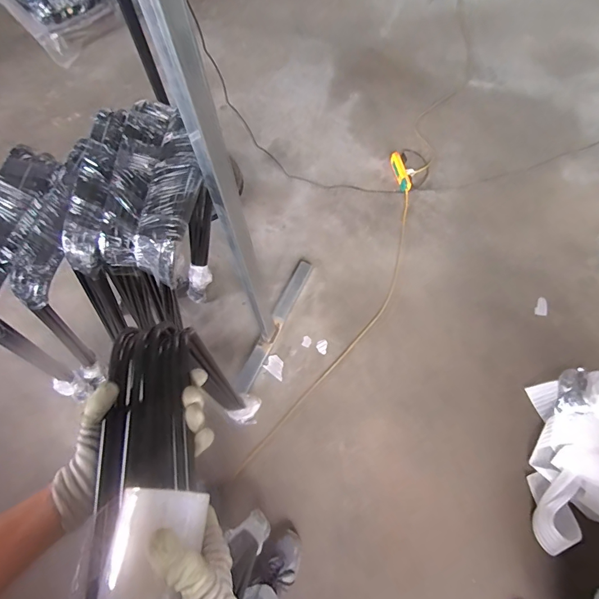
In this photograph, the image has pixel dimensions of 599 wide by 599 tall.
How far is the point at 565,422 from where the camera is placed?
119.6cm

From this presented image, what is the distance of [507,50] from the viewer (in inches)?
77.16

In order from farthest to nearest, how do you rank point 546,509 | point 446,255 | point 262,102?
point 262,102 > point 446,255 > point 546,509

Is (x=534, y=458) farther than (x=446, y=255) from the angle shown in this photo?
No

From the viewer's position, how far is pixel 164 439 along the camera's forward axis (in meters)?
0.413

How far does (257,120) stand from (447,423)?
1.522 metres

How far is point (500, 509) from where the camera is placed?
112.2 centimetres

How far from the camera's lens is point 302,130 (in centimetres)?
180.1

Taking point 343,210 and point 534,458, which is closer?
point 534,458

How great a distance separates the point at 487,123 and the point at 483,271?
0.762 metres

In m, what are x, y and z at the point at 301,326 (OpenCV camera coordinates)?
(0.007, 0.100, 1.422)

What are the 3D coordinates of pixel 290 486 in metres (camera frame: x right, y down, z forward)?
(-0.027, 0.570, 1.179)

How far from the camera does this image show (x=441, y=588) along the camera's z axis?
1.066m

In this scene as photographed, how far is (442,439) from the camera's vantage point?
1206 millimetres

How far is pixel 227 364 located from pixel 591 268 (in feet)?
4.506

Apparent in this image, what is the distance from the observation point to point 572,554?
112.8cm

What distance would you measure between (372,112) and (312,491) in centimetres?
161.9

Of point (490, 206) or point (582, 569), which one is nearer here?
point (582, 569)

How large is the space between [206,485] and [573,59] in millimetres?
2487

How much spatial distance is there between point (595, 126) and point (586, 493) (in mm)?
1595

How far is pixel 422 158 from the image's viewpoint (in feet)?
5.618

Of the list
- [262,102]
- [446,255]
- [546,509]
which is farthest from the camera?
[262,102]

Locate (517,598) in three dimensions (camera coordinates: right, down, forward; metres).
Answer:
(0.584, 0.800, 1.035)
